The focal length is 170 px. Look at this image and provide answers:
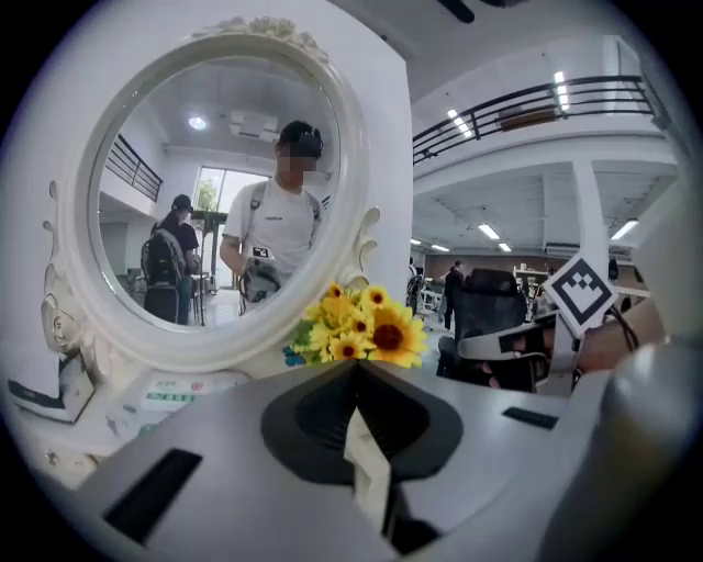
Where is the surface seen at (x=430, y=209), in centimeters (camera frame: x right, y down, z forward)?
(164.5, -154.0, 325.0)

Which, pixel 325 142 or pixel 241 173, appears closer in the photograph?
pixel 241 173

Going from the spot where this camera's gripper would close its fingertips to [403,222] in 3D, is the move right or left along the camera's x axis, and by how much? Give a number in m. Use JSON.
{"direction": "right", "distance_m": 0.124}

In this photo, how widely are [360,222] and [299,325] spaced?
199 mm

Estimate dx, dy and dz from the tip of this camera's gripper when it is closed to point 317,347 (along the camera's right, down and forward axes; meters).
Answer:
(-0.052, 0.030, 0.085)

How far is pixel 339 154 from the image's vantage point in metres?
0.265

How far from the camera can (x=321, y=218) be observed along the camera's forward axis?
272 mm

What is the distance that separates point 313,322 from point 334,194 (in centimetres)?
21.3

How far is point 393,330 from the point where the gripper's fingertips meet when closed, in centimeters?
8.6

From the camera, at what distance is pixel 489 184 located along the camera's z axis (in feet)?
5.947

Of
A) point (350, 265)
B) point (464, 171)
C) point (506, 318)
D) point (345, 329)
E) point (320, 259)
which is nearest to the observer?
point (345, 329)

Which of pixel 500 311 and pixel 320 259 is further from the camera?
pixel 500 311

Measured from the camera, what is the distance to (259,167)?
0.221 metres

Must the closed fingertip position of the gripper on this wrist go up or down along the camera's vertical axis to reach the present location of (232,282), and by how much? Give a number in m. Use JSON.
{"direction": "up", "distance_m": 0.049}

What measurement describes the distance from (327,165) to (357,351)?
312mm

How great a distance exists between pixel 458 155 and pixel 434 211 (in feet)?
5.400

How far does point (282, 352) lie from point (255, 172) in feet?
0.967

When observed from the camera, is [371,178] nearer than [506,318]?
Yes

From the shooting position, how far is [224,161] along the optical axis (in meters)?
0.191

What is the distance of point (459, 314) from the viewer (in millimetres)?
1025

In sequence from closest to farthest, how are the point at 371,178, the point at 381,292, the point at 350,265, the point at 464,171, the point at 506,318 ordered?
the point at 381,292 < the point at 350,265 < the point at 371,178 < the point at 506,318 < the point at 464,171

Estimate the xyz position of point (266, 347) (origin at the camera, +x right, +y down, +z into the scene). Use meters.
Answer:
(-0.127, 0.098, 0.215)

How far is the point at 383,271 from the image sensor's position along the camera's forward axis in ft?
1.267

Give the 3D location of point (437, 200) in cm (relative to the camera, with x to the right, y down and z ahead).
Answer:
(161.1, -153.8, 281.8)

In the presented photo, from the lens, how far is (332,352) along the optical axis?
158 mm

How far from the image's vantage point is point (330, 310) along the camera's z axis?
0.218m

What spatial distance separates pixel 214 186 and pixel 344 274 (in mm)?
258
